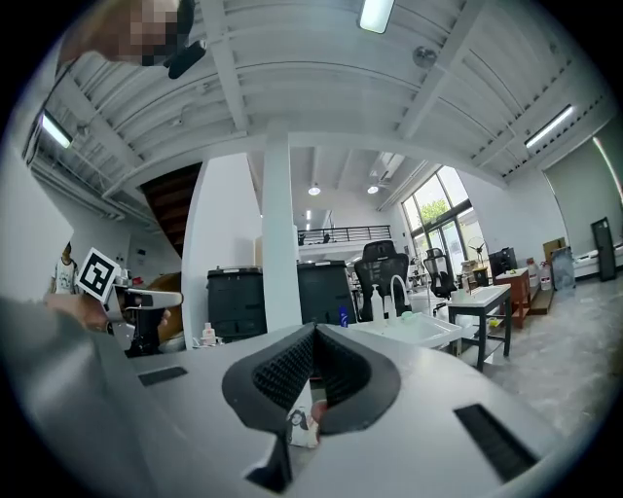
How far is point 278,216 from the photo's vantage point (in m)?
1.019

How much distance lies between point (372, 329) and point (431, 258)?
2118 millimetres

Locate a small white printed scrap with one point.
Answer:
(299,423)

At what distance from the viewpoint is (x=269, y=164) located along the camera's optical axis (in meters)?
1.127

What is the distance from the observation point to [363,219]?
295.45 inches

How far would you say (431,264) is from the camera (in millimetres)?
2214

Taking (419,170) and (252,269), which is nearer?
(252,269)

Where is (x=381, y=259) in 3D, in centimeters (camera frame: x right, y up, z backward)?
(61.7, -8.5, -129.2)

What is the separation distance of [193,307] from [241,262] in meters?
1.345

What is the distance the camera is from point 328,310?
119.8 centimetres

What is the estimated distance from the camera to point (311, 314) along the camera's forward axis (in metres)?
1.176

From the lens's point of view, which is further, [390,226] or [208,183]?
[390,226]

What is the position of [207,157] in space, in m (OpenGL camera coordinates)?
(-1.276, 1.117, -1.364)

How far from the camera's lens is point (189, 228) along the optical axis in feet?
3.859

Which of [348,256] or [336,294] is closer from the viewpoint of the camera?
[336,294]

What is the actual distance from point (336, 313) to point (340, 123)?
6.716 feet

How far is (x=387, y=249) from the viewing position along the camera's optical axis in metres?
1.300

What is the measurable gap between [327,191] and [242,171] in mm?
5771
